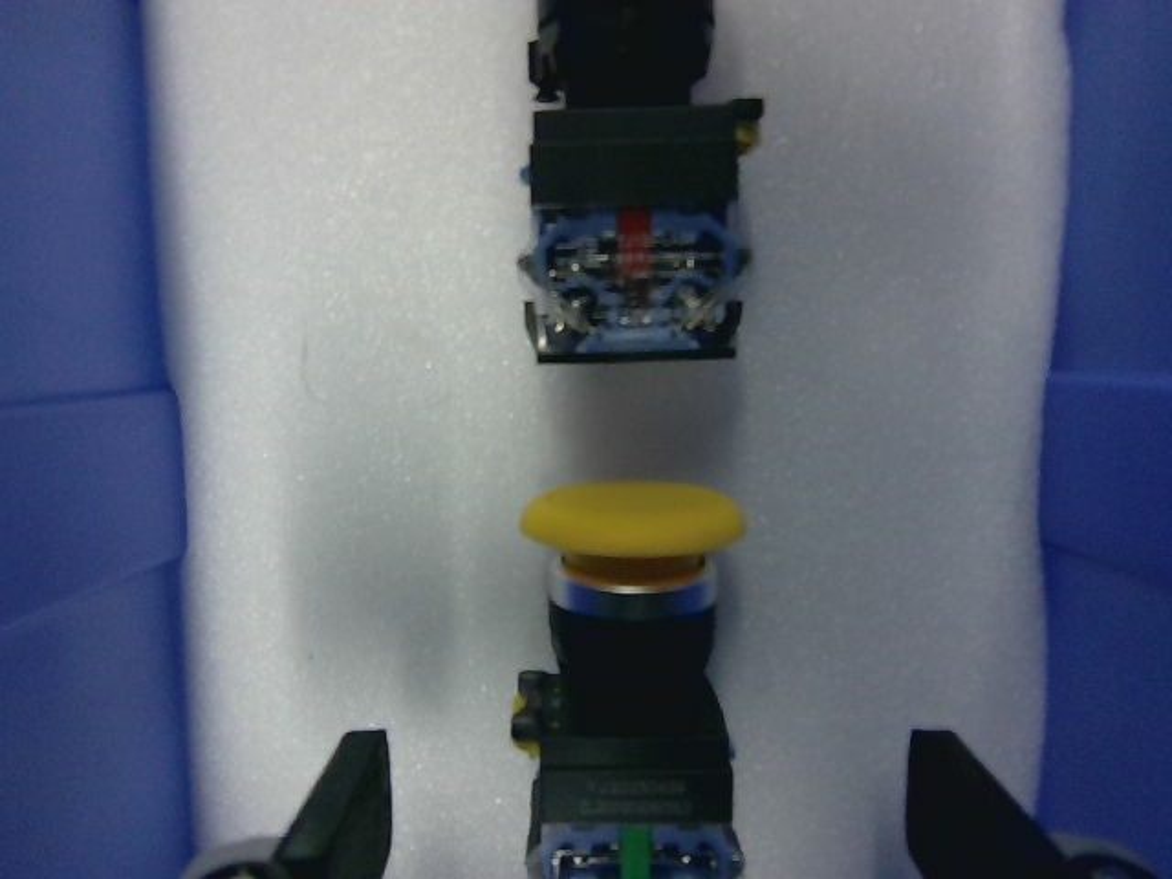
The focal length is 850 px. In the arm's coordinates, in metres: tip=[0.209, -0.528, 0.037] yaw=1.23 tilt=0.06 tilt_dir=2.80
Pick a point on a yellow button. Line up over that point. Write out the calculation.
Yellow button: at (619, 520)
Spot straight below the gripper: (656, 747)
Error right in the picture ≈ -0.007 m
Error up in the picture ≈ 0.045 m
Picture right, in the arm's axes = (cos(yaw), sin(yaw)) = (cos(1.23), sin(1.23)) = (0.334, 0.942)
Picture up, in the arm's axes = (-sin(yaw), cos(yaw)) = (-0.942, 0.334)
Move = error right * picture right + error up * picture up = -0.007 * (0.334, 0.942) + 0.045 * (-0.942, 0.334) = (-0.045, 0.008) m
Target = tip + move = (0.209, -0.528) + (-0.045, 0.008) = (0.164, -0.520) m
Distance to move = sqrt((-0.045)^2 + 0.008^2) = 0.046 m
Lined up before the move (within 0.02 m)? 0.046 >= 0.02, so no
